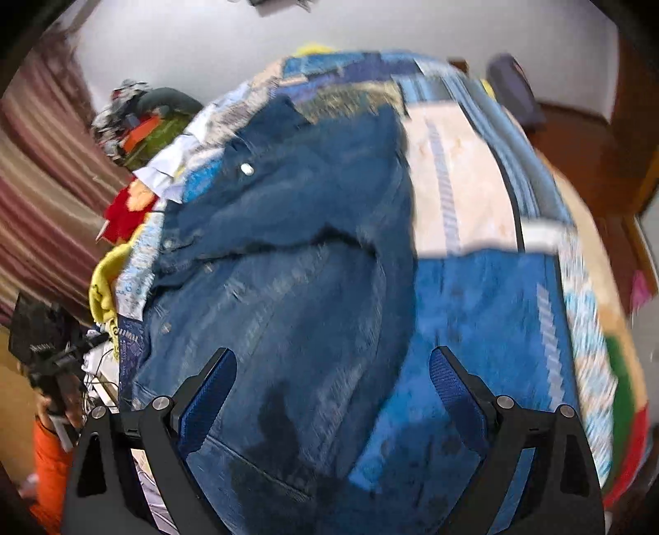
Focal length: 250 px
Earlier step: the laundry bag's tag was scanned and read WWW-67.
1. How far would I have to move to get from point (203,98) to the bed near (466,173) in a straight line? Use millimetres.
About 1898 mm
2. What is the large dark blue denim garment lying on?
It is lying on a patchwork cover spread over a bed.
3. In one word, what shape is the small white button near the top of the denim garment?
Round
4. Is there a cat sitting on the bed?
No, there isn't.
5. Check whether the distance from the camera to the denim jacket near (297,255) is below 310 mm.
Yes
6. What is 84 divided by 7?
84 divided by 7 is 12.
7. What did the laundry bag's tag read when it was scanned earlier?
It read WWW-67.
8. Point (235,284) is how far from the camera? Use millimetres.
About 249 mm
